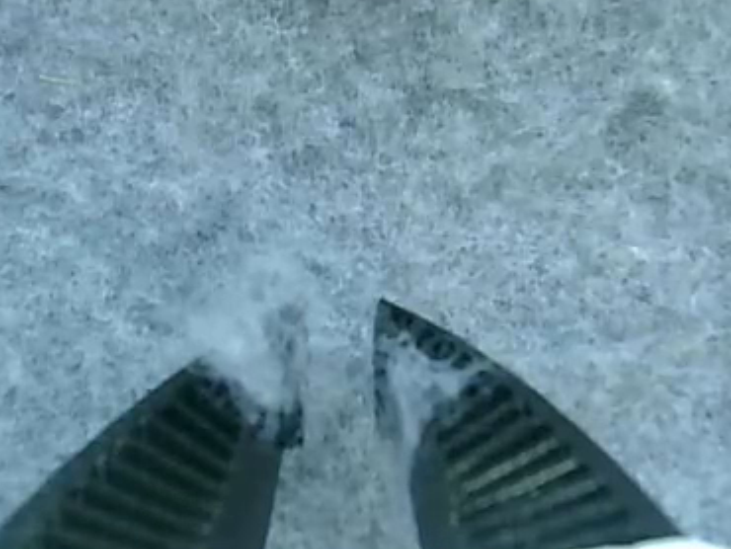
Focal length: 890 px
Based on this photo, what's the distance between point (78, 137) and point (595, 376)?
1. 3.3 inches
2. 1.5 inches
1.
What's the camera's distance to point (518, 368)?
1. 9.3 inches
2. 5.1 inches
2.
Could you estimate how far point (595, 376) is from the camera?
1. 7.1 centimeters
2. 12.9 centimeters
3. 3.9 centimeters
2.
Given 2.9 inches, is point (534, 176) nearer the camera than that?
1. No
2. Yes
1.
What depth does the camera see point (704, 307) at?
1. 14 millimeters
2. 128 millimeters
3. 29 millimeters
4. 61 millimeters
2.
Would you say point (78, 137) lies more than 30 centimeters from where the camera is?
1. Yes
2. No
2.
